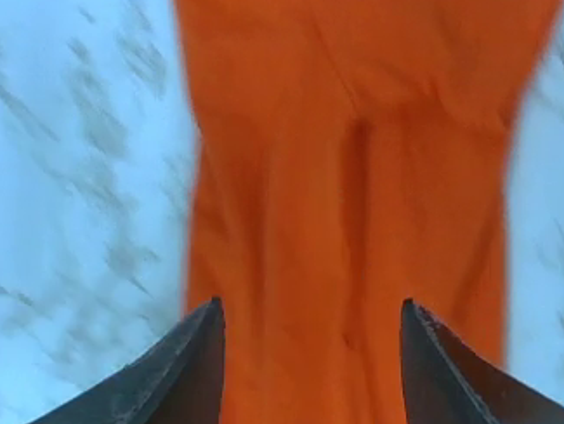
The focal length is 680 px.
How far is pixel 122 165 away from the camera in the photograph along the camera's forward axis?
0.384 metres

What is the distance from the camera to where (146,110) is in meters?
0.379

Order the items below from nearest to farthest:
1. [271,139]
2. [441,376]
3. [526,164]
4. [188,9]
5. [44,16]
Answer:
[441,376] < [526,164] < [271,139] < [188,9] < [44,16]

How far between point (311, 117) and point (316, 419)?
14.0cm

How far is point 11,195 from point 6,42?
93 millimetres

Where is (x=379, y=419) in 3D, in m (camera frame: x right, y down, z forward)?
(0.044, 0.095, 0.306)

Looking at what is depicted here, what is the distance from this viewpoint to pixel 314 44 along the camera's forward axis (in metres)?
0.323

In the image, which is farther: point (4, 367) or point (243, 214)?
point (4, 367)

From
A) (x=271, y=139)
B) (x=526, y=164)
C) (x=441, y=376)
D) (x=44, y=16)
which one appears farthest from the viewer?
(x=44, y=16)

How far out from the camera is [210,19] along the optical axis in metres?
0.352

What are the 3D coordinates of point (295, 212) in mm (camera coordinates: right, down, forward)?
(7, 0, 318)

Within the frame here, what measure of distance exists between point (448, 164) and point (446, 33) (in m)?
0.058

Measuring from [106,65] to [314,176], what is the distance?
153 mm

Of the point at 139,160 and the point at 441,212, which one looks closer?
the point at 441,212

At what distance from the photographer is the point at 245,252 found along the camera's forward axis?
0.336m

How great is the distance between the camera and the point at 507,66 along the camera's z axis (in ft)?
0.963

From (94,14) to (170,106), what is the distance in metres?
0.076

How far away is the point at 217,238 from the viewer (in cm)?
34.9

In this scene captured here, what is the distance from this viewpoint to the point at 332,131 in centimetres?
31.3

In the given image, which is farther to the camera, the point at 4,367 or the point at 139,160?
the point at 4,367

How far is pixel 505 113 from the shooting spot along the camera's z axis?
294 mm

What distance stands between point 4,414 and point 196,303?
0.155 m

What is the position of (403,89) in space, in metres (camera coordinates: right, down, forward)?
(0.055, -0.055, 0.303)
